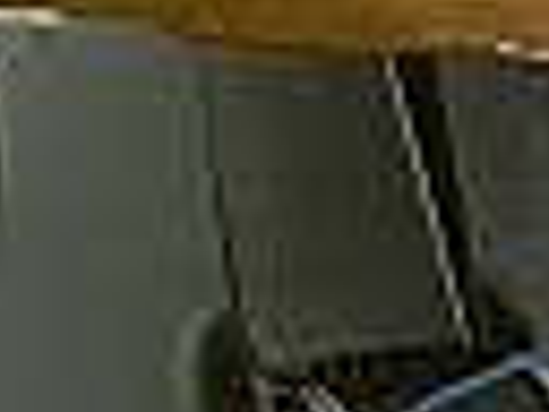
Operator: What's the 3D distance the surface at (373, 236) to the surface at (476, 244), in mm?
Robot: about 78 mm
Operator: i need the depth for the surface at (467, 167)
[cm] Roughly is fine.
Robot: about 59 cm
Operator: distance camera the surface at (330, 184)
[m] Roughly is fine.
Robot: about 0.58 m
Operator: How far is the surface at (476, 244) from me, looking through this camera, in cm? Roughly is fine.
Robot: about 57 cm
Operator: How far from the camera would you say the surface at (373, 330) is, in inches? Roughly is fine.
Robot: about 22 in
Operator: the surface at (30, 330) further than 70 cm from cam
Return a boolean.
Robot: false
